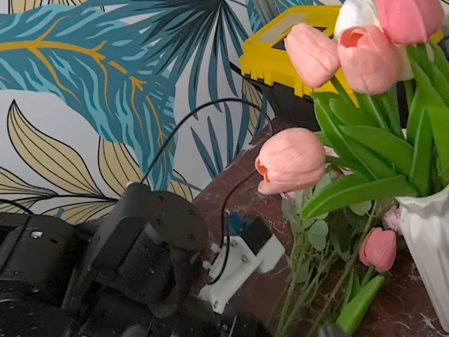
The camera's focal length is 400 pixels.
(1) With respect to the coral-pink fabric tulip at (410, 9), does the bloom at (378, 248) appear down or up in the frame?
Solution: Down
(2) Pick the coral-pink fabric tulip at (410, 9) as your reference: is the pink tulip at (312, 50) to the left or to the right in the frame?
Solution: Left
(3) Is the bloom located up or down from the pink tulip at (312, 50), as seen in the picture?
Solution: Down
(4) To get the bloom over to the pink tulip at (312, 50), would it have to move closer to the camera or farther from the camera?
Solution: Closer
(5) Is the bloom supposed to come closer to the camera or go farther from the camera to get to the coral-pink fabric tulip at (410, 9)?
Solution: Closer
